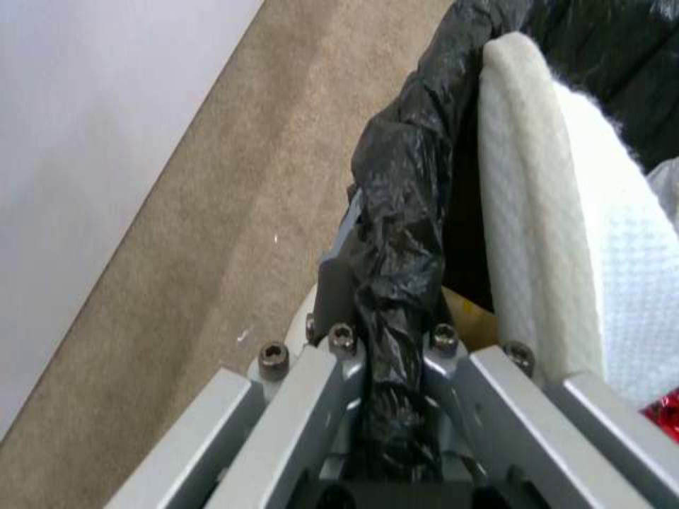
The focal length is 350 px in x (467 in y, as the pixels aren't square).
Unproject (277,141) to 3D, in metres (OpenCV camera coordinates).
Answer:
(-0.114, -0.150, 0.625)

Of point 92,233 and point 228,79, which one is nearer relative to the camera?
point 92,233

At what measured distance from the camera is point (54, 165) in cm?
30.1

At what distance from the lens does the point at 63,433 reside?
0.389 m

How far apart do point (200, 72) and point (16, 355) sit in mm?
360

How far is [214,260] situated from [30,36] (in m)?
0.302

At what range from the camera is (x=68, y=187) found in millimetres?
332

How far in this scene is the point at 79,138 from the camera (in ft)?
1.053

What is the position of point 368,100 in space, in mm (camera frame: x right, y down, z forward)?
(59, -245, 740)

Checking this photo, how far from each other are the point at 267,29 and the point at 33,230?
542mm

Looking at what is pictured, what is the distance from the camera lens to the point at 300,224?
0.582 metres

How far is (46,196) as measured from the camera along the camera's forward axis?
30.7 cm

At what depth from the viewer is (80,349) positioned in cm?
42.2

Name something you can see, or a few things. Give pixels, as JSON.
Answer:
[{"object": "folded black liner", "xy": [396, 283]}]

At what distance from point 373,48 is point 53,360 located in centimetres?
73.0

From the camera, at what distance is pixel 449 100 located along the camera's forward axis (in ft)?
0.419

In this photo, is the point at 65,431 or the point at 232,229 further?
the point at 232,229

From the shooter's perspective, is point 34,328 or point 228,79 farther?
point 228,79
